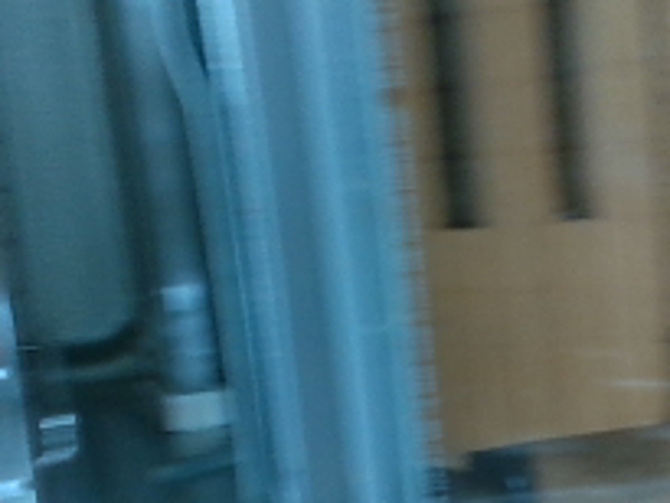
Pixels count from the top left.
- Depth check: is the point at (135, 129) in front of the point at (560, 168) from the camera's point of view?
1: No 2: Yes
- 1: No
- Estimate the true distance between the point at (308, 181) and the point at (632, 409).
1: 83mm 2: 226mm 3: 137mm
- 1: 83mm
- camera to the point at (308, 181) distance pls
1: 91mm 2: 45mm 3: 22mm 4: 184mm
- 4: 184mm
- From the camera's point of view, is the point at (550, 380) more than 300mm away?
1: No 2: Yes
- 1: No
